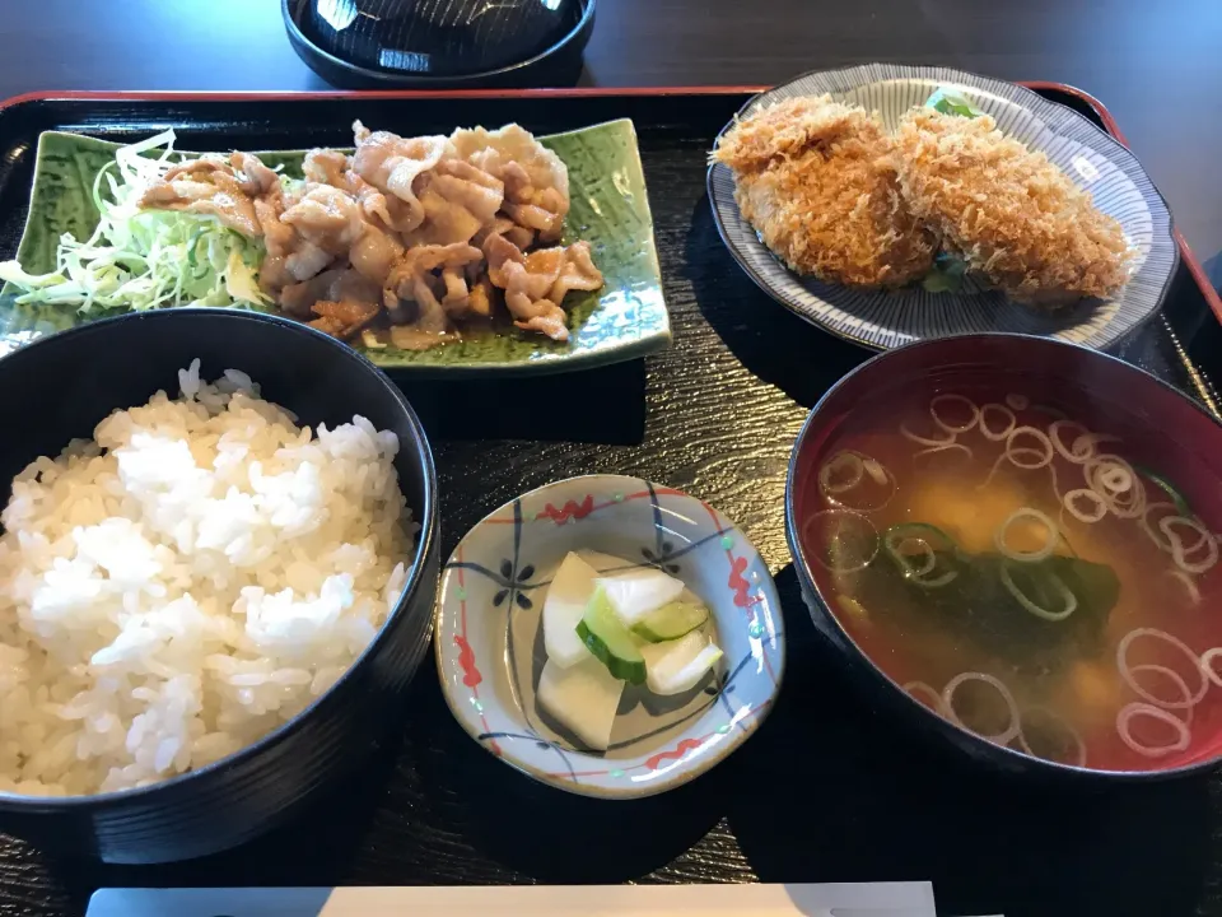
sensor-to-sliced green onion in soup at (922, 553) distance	32.3 centimeters
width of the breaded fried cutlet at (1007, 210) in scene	4.9 centimeters
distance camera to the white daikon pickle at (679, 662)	31.6 centimeters
